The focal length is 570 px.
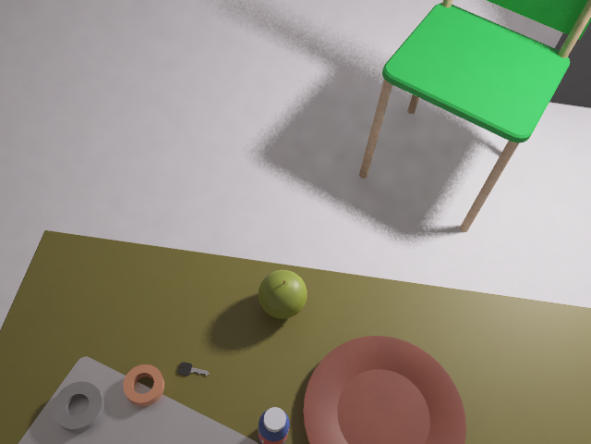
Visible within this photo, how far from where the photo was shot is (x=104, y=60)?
2178 mm

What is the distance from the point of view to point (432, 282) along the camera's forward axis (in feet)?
5.705

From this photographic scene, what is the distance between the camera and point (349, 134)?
2058mm

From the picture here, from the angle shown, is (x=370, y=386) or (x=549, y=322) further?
(x=549, y=322)

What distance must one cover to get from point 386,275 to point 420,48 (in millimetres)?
675

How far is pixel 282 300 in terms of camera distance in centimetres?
89.8

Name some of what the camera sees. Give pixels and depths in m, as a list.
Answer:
- key [189,369]: 0.890 m
- bottle [273,426]: 0.766 m

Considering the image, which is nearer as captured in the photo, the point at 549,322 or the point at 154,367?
the point at 154,367

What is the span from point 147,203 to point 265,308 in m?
1.024

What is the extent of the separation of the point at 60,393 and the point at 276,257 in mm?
963

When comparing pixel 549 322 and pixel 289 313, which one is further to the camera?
pixel 549 322

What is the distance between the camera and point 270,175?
1926 mm

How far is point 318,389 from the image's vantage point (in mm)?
877

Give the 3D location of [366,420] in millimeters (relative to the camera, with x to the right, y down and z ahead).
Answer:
(107, 301, 864)

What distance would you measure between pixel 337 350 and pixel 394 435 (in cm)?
15.3

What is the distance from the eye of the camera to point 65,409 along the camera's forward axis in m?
0.828

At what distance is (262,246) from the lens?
1767 millimetres

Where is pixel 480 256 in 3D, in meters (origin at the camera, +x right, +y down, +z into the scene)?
(0.589, 0.110, 1.805)
